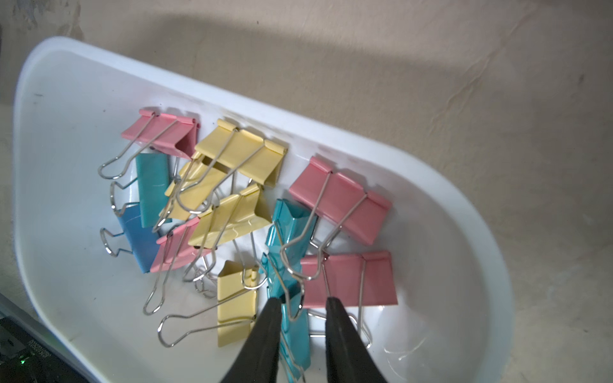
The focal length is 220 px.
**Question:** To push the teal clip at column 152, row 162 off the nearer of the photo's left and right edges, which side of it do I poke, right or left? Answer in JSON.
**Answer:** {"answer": "right"}

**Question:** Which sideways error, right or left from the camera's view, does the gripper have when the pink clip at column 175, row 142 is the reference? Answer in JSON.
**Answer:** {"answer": "right"}

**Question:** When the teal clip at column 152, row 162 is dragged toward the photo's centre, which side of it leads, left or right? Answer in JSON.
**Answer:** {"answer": "right"}

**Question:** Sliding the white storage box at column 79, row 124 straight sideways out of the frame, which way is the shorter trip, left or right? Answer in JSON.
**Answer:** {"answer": "left"}

